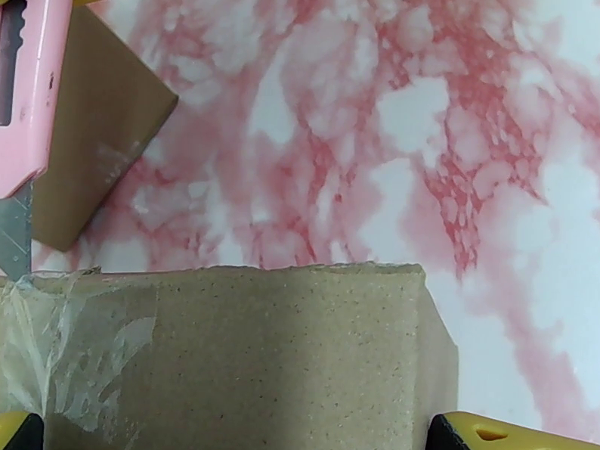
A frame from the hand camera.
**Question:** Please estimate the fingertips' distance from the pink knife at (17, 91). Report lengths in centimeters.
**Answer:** 8.2 cm

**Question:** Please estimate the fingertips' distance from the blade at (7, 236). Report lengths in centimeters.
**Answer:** 6.5 cm

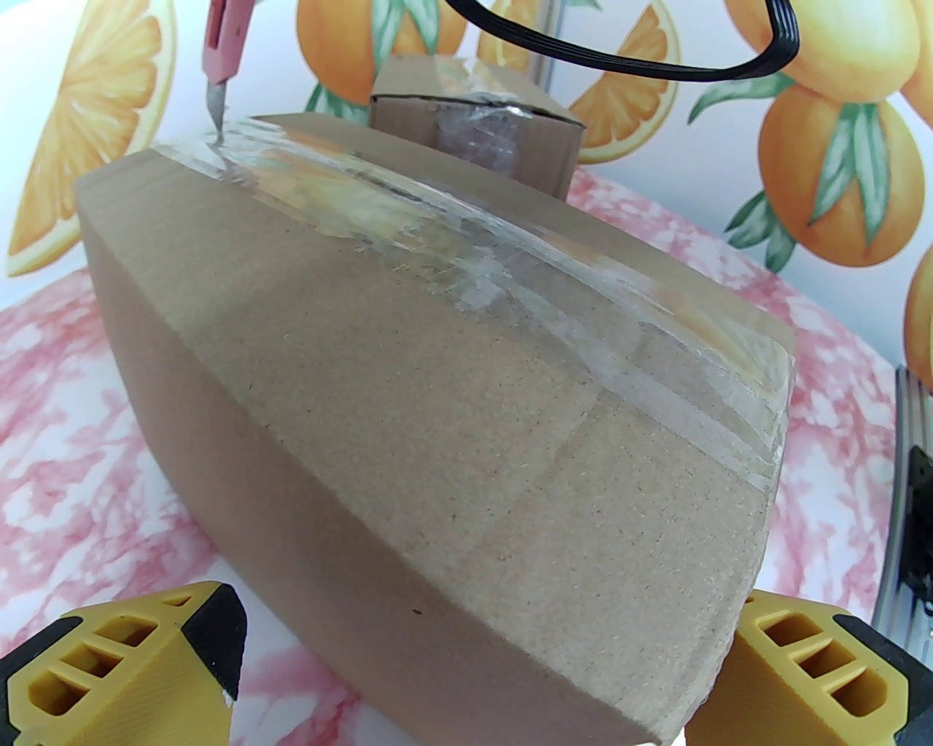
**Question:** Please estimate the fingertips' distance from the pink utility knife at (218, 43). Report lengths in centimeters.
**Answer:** 18.3 cm

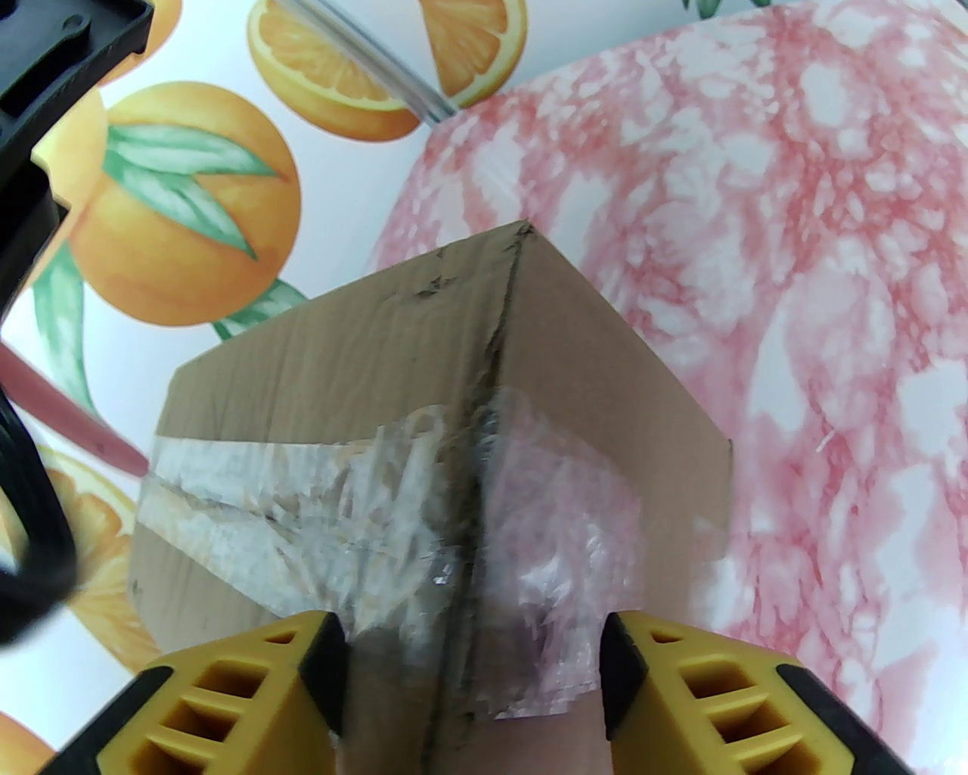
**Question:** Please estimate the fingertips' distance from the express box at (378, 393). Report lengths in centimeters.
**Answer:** 4.9 cm

